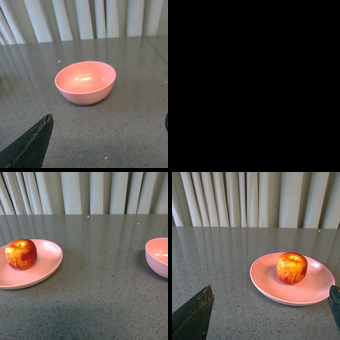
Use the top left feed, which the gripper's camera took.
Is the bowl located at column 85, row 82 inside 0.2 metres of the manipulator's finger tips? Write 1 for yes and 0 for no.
0
